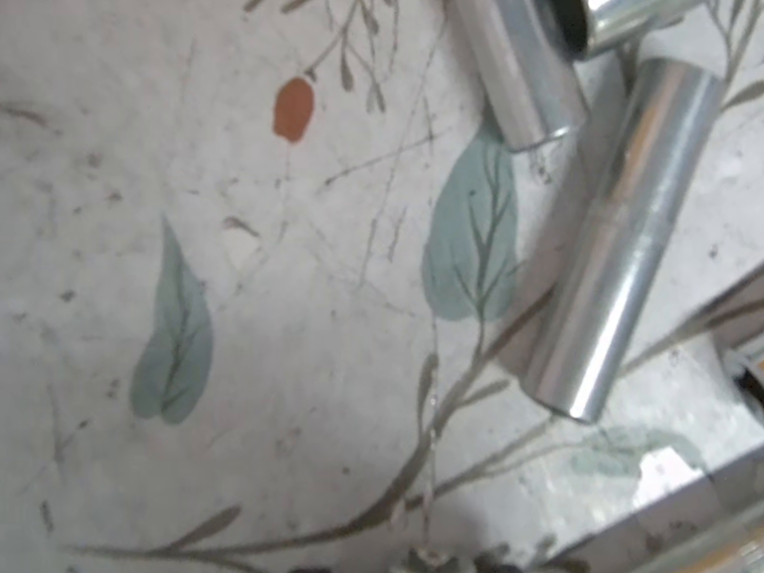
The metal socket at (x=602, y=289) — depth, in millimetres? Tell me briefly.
The metal socket at (x=602, y=289) is at a depth of 96 millimetres.
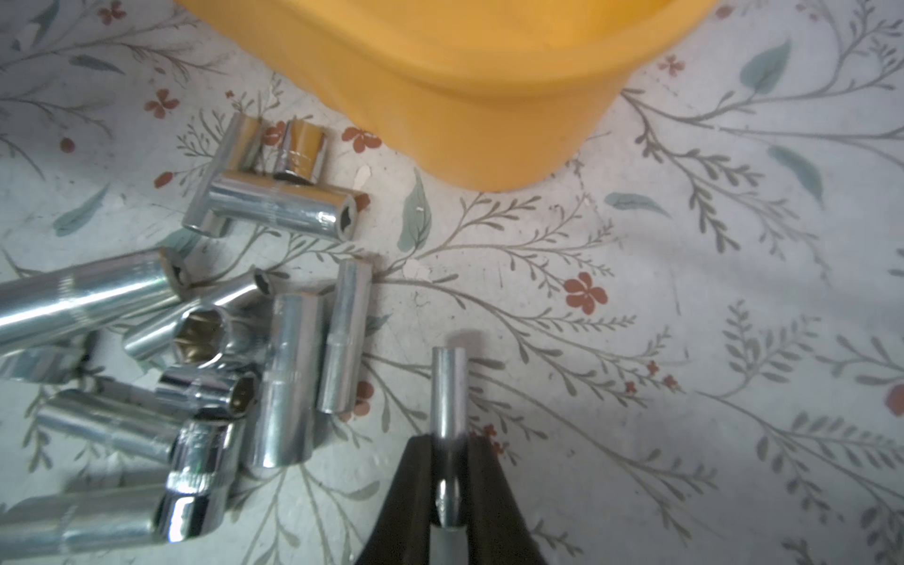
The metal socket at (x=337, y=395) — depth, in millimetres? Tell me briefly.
The metal socket at (x=337, y=395) is at a depth of 103 millimetres.
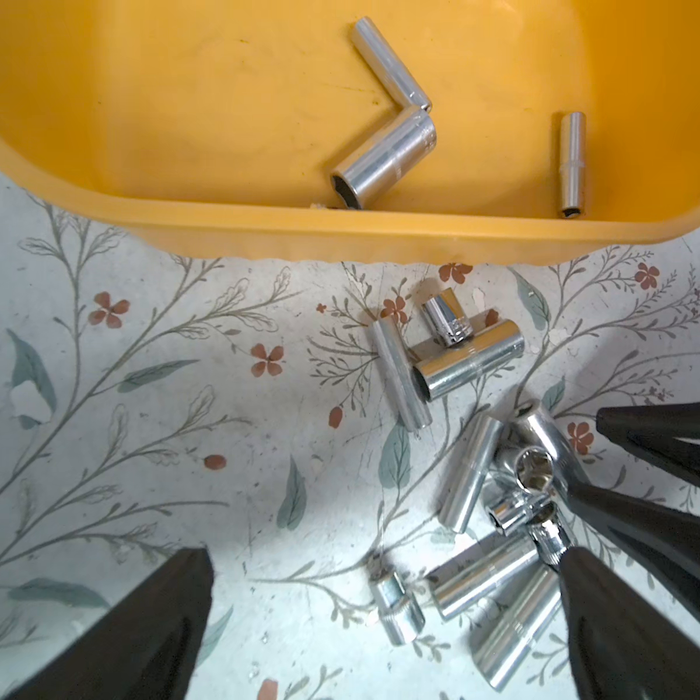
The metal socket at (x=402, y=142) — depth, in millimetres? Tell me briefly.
The metal socket at (x=402, y=142) is at a depth of 167 millimetres.
